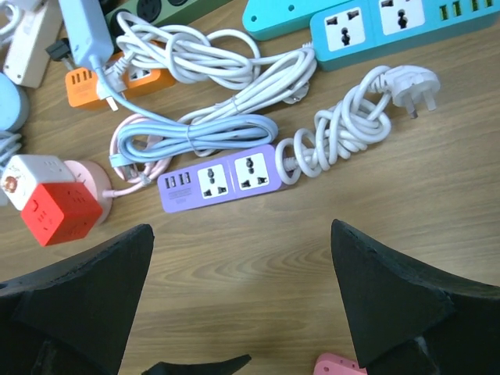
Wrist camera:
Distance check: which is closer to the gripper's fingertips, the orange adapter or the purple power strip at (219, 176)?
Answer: the purple power strip
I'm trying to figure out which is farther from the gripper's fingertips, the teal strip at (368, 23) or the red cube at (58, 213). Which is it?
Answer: the red cube
